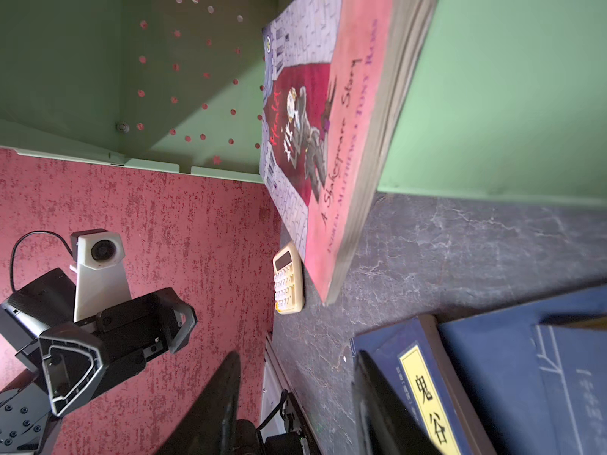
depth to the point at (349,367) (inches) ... 13
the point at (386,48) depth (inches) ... 3
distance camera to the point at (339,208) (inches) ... 5
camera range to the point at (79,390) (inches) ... 8
